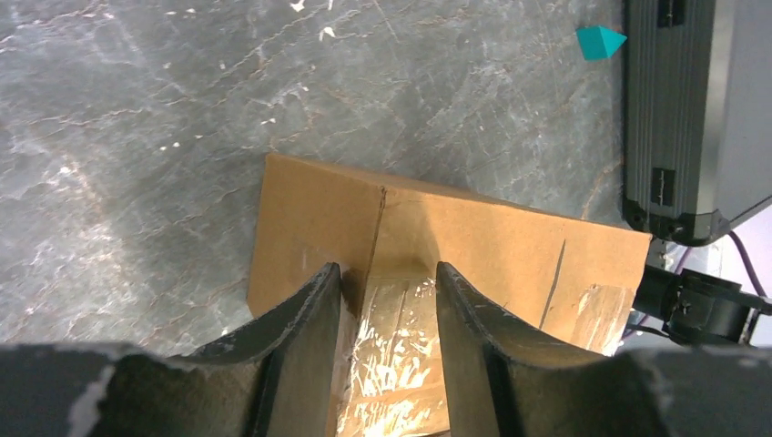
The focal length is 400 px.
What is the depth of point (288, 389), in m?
0.069
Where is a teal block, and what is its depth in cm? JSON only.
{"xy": [599, 38], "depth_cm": 37.8}
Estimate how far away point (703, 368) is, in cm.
3.2
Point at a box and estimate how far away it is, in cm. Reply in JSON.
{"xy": [553, 264], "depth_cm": 19.5}
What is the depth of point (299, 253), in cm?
19.3
